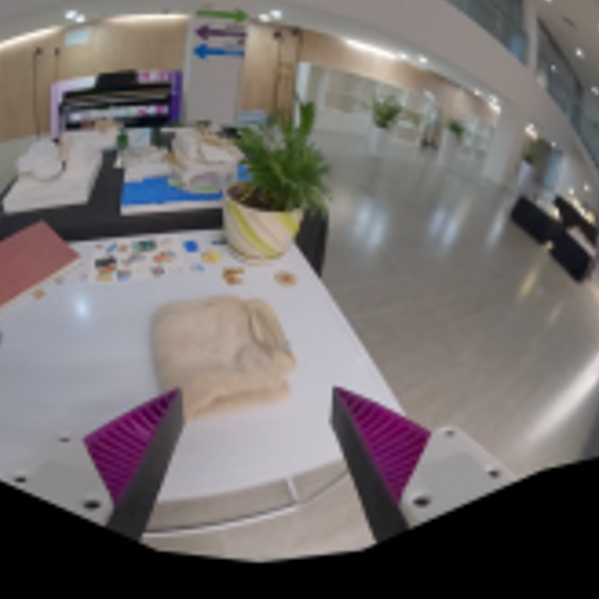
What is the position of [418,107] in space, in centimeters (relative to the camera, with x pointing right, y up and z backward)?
(282.2, 417.4, -587.0)

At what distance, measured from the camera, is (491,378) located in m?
1.764

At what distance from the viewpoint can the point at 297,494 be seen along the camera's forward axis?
1059 millimetres

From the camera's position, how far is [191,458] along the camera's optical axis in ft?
1.234

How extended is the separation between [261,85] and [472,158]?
18.206 ft

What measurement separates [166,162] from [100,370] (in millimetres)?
895

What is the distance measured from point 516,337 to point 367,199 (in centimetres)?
219.7

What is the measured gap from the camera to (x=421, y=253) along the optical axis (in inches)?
108.50

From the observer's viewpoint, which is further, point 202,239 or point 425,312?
point 425,312

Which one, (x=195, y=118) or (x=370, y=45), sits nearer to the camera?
(x=195, y=118)

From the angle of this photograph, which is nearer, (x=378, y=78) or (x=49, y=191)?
(x=49, y=191)

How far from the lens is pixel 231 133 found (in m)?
1.566

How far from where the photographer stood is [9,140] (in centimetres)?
316.6

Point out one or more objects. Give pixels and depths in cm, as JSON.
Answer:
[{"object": "dark table", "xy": [78, 224], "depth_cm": 73.4}, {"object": "yellow pot", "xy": [272, 202], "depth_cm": 67.8}, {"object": "beige towel", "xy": [220, 356], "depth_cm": 47.1}, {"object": "white table", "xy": [34, 378], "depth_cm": 37.1}, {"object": "red flat sheet", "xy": [5, 283], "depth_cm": 46.8}, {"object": "keyboard", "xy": [115, 100], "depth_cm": 262.2}]

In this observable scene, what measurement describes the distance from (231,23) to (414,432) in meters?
3.830

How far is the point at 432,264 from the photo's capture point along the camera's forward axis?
8.698 ft

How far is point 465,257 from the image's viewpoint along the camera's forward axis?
115.60 inches

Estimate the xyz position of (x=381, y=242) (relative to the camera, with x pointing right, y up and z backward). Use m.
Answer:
(0.735, 0.486, -2.735)
